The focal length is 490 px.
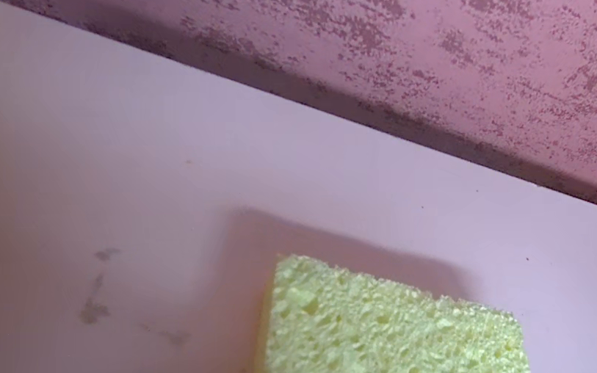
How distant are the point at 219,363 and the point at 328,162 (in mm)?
82

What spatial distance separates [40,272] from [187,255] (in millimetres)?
30

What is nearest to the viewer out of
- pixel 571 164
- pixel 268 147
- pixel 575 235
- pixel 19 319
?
pixel 19 319

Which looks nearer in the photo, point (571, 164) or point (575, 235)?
point (575, 235)

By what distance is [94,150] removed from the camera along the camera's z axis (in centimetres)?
15.3

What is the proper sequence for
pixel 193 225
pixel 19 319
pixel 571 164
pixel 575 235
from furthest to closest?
pixel 571 164 → pixel 575 235 → pixel 193 225 → pixel 19 319

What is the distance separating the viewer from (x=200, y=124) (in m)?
0.173

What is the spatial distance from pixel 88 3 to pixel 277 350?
0.270 m

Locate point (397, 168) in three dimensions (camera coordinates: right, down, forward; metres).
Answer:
(0.039, -0.007, 0.196)

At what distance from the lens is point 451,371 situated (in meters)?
0.106

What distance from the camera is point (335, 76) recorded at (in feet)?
1.142

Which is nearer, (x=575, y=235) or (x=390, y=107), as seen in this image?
(x=575, y=235)

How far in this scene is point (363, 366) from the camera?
4.07 inches

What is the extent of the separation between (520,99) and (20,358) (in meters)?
0.339

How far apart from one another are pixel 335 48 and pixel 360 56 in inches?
0.66

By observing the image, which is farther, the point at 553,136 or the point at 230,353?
the point at 553,136

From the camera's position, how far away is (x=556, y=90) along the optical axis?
0.348 metres

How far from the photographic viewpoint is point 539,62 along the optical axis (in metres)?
0.333

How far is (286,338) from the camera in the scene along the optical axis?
0.107m

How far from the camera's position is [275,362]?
0.334ft

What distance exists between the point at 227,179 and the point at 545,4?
0.826 feet

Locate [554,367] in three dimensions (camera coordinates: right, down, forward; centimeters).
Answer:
(9.0, 5.9, 15.5)

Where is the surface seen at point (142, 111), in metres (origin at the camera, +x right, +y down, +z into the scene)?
(-0.043, -0.019, 0.169)
